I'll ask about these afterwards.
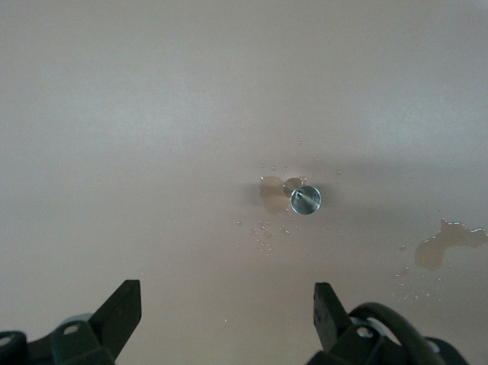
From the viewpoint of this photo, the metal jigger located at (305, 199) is 18.5 inches away.
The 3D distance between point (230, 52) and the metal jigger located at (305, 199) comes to 12.0 inches.
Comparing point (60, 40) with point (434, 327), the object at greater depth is point (434, 327).
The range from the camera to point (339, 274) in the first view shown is 24.0 inches.
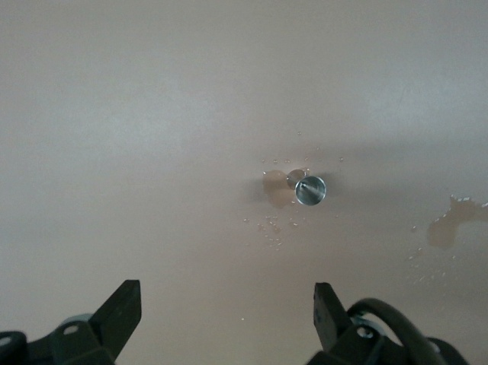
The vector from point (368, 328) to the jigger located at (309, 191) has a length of 13.9 inches.
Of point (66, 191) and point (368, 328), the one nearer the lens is point (368, 328).
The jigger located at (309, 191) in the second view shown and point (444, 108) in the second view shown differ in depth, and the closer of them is the jigger located at (309, 191) in the second view shown.
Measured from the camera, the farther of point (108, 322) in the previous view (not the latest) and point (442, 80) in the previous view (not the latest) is point (442, 80) in the previous view (not the latest).
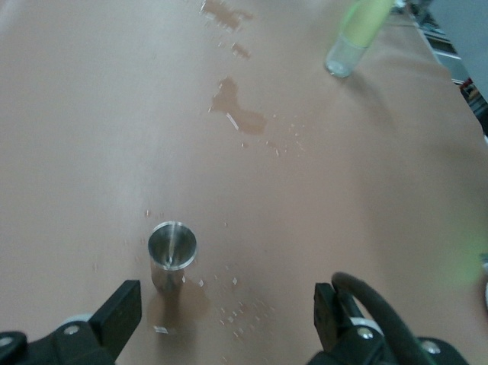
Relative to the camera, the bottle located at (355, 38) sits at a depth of 25.2 inches.
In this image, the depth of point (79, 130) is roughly 18.0 inches.
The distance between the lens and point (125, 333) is 5.3 inches.
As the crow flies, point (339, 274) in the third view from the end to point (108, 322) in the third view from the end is 22.3 inches.
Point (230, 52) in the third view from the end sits 21.4 inches from the camera.
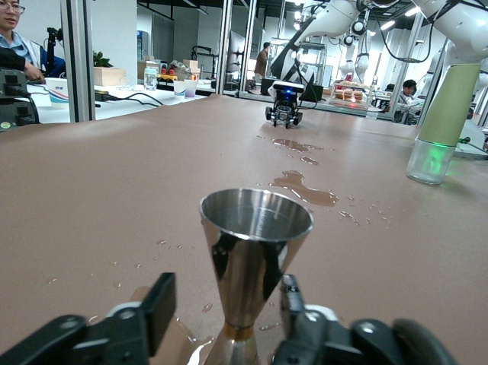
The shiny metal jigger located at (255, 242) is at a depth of 4.2 inches.
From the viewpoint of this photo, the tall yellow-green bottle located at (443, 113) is 22.4 inches away.
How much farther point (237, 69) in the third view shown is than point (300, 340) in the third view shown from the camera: 9.7 inches.
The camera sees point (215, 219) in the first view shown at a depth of 23.4 inches.
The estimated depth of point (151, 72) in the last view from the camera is 67.0 inches.
